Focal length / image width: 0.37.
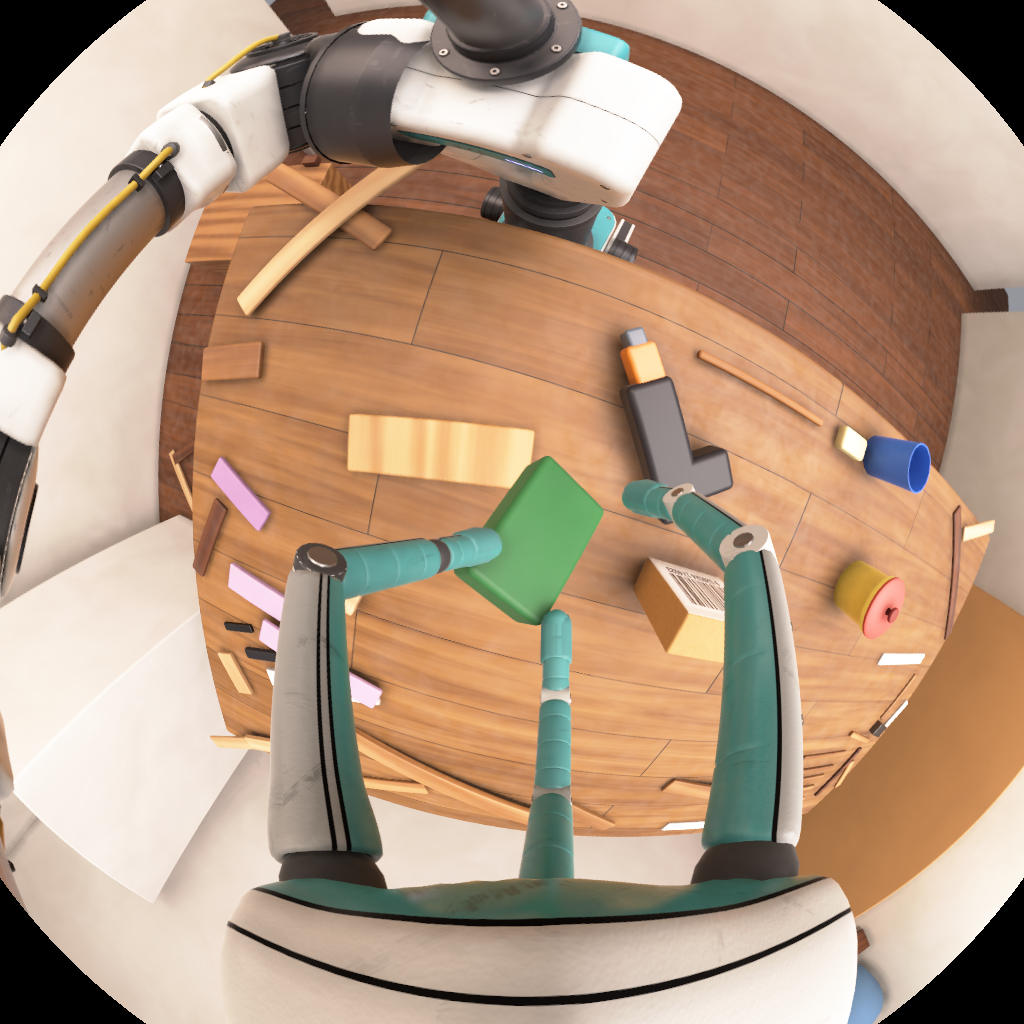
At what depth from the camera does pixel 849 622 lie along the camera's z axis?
1.598ft

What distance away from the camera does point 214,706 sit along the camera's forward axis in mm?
971

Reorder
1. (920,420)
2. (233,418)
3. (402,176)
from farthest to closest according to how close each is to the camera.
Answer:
(920,420) → (233,418) → (402,176)

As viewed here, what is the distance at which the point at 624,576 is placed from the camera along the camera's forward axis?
1.529 ft

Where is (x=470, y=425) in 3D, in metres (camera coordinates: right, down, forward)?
(-0.046, -0.095, 0.409)

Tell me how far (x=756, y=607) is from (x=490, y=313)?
1.330 ft

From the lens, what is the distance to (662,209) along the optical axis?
914 mm

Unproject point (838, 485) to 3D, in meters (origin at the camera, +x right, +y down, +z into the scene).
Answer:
(0.488, -0.040, 0.419)

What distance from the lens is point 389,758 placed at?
22.27 inches

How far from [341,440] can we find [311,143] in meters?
0.33

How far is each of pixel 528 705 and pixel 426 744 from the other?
21.3 centimetres

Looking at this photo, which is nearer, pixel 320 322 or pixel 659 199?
pixel 320 322

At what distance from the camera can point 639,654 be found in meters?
0.50

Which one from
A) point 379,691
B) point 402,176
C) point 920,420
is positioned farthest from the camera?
point 920,420

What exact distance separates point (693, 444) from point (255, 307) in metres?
0.58

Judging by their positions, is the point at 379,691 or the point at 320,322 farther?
the point at 379,691

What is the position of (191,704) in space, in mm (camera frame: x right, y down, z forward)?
(-1074, 645, 831)

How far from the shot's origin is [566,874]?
0.07 m

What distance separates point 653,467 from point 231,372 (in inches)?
21.54

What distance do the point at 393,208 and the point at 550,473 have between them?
0.41 metres

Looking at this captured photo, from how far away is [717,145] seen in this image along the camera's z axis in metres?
0.79

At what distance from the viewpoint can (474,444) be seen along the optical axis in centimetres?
41.5

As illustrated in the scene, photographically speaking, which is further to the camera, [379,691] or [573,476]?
[379,691]
